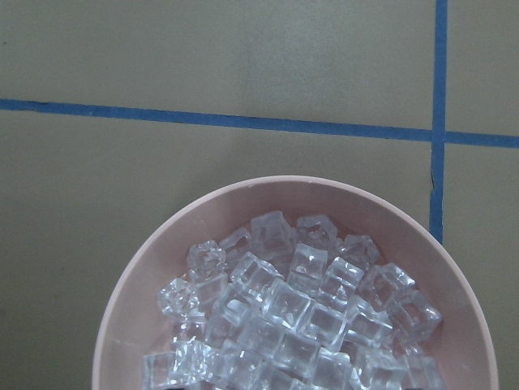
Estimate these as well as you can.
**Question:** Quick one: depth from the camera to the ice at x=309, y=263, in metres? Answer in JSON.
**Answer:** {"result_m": 0.237}

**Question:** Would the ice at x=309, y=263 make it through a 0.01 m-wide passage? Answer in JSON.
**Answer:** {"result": false}

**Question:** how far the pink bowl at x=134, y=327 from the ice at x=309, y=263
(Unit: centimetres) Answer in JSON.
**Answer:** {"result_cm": 11.2}

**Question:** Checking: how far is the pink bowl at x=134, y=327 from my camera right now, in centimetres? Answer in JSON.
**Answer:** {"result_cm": 22.1}

